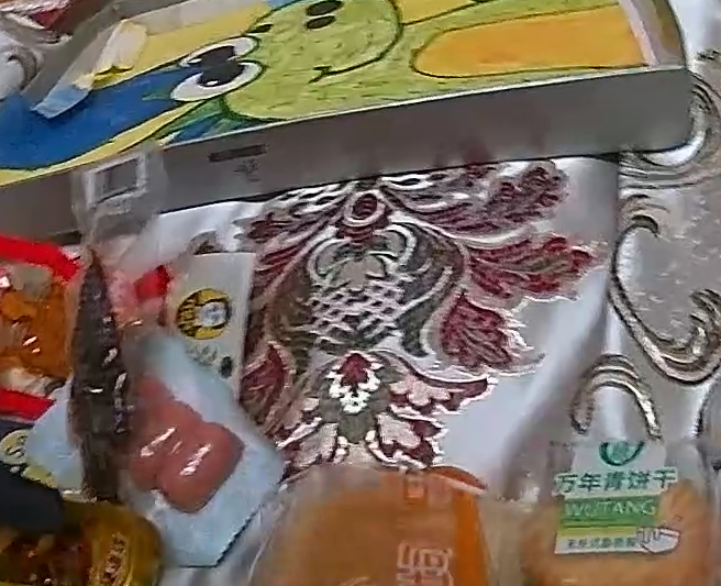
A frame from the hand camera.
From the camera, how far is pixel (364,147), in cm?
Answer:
Maybe 32.4 cm.
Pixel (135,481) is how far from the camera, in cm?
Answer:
25.1 cm or so.
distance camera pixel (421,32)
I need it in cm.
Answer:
Depth: 44.5 cm.
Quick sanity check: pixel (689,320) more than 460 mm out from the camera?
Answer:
no
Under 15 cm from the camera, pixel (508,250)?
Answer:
no
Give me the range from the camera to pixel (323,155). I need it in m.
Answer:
I'd estimate 0.328 m.
